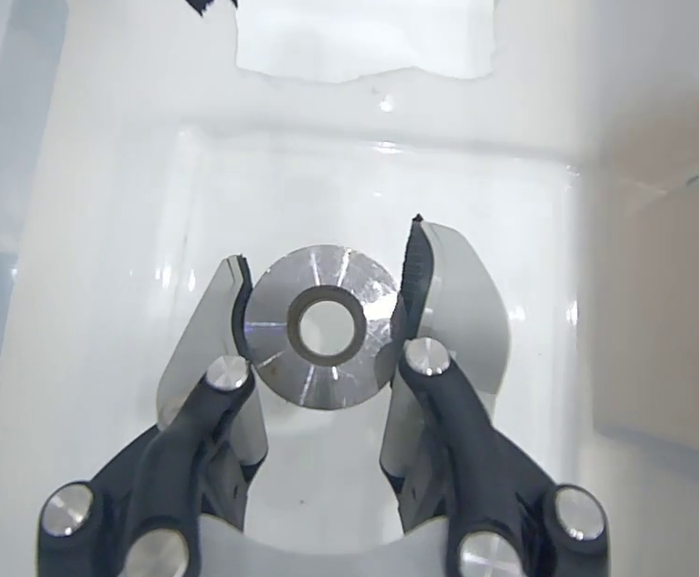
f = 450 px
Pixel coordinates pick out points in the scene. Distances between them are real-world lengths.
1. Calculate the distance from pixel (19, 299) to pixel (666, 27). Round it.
about 9 inches
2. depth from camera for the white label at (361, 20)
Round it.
about 5 inches
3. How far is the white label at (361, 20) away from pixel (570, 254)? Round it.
about 5 inches
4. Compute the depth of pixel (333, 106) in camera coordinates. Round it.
about 6 inches
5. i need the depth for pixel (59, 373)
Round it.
about 7 inches
